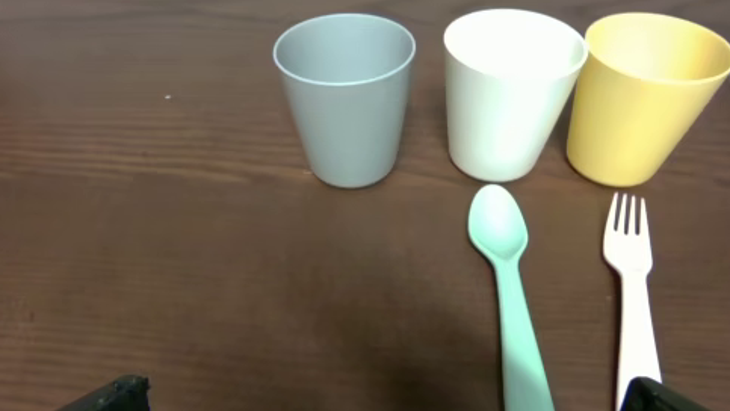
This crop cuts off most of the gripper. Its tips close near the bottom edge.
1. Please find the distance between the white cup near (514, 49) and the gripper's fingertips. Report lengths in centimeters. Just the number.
27.0
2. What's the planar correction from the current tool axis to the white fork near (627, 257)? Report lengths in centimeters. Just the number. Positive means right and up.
(13.8, -5.9)
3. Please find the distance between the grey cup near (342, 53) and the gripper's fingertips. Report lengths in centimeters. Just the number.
25.1
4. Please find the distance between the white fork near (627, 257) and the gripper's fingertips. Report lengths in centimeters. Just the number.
22.3
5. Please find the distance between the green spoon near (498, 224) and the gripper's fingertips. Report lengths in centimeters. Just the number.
20.2
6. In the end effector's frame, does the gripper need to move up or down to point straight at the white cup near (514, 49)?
up
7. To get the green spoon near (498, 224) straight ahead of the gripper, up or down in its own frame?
down
